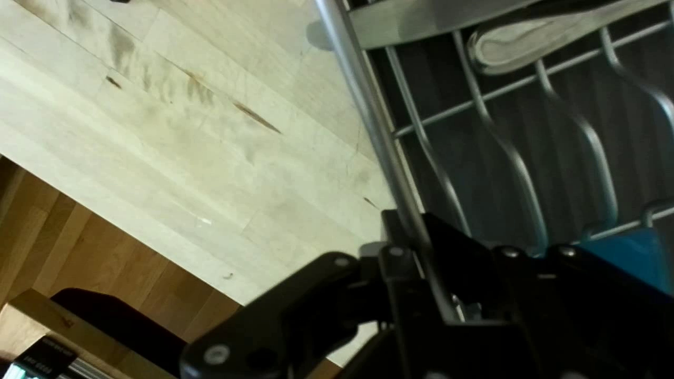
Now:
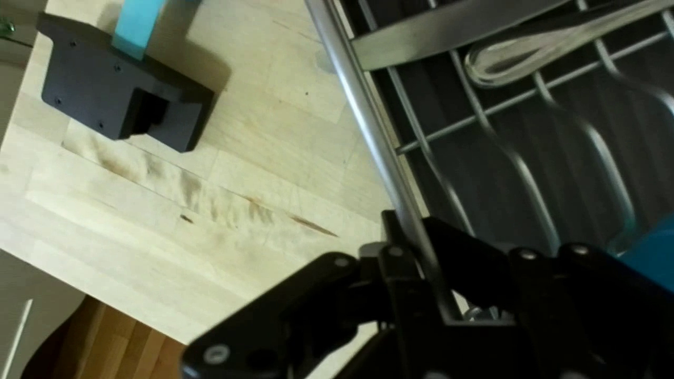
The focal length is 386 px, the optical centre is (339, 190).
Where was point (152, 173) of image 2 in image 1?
[76, 19]
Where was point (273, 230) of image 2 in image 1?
[212, 113]
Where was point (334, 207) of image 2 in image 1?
[281, 101]
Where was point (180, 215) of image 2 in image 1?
[106, 76]
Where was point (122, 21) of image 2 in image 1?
out of view
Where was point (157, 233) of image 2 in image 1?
[77, 93]
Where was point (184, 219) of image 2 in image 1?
[110, 82]
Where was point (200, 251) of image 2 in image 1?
[127, 122]
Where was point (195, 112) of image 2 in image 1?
out of view
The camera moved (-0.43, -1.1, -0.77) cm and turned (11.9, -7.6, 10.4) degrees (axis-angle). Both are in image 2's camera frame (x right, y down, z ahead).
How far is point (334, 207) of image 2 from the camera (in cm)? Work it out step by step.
Same point in image 1: (281, 101)
Lens distortion: small
Corrected for the turn = (281, 101) rotated by (-11.9, 7.6, -10.4) degrees = (326, 190)
Parallax in y = 190 - 207 = -17 px
Pixels from centre = 190 - 190 = 0 px
Depth = (focal length × move down - pixels from centre × move ahead) / parallax = (386 × (-1.1) - 0 × (-0.77)) / (-17) = (-424.6 - 0) / (-17) = -424.6 / (-17) = 25.0 cm
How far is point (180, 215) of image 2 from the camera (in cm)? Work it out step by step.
Same point in image 1: (106, 76)
Lens distortion: small
Corrected for the turn = (106, 76) rotated by (-11.9, 7.6, -10.4) degrees = (168, 199)
Parallax in y = 199 - 215 = -16 px
Pixels from centre = 199 - 190 = 9 px
Depth = (focal length × move down - pixels from centre × move ahead) / parallax = (386 × (-1.1) - 9 × (-0.77)) / (-16) = (-424.6 - (-6.93)) / (-16) = -417.67 / (-16) = 26.1 cm
